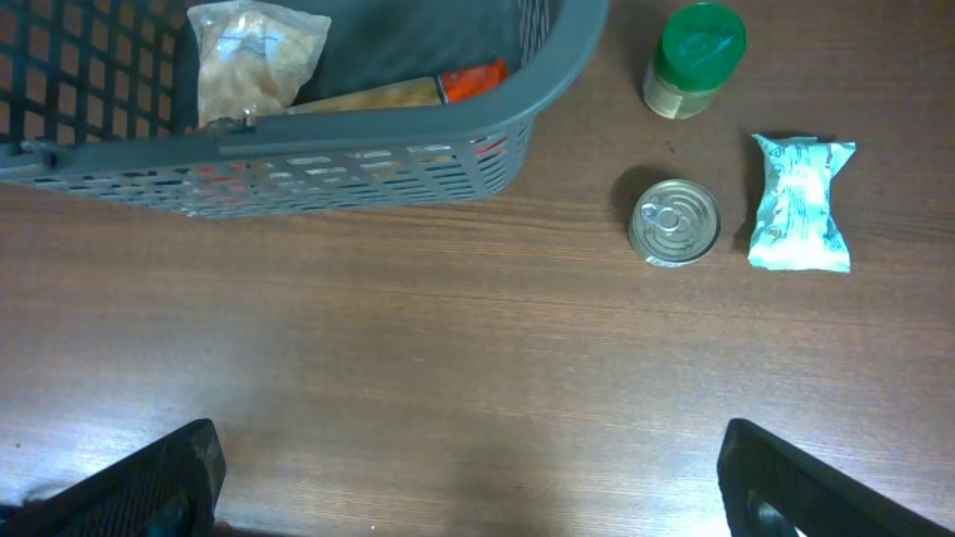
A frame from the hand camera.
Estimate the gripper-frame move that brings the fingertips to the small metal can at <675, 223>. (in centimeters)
Shift 17.7 centimeters right, 7.1 centimeters down and 33.6 centimeters forward.
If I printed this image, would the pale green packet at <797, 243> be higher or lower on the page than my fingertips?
In the image, the pale green packet at <797, 243> appears higher than the fingertips.
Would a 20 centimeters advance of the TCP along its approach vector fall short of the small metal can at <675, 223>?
yes
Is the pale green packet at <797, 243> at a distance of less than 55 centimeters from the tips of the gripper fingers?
yes
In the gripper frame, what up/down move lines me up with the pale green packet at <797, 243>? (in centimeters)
It's 8.3 centimeters down in the gripper's frame.
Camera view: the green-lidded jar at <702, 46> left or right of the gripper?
For the green-lidded jar at <702, 46>, it's right.
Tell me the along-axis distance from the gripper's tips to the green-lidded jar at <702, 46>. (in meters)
About 0.358 meters along the axis.
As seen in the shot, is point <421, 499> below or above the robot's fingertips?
In the shot, point <421, 499> is below the robot's fingertips.
